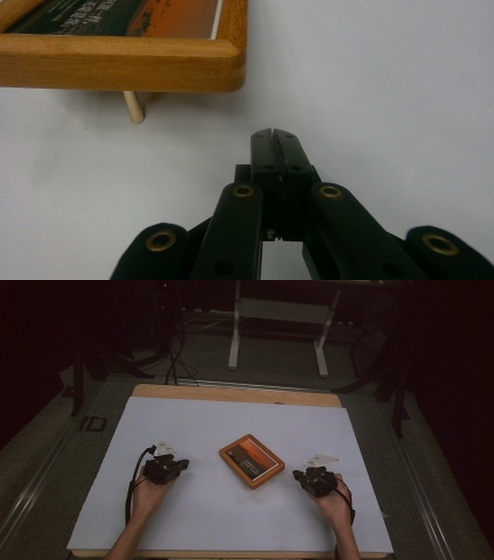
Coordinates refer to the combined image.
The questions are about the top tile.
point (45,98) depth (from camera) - 16.0 cm
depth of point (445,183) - 14.0 cm
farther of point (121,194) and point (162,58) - point (121,194)
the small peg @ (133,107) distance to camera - 14.5 cm
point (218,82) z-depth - 10.5 cm
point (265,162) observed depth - 8.3 cm
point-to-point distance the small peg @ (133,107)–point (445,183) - 18.1 cm
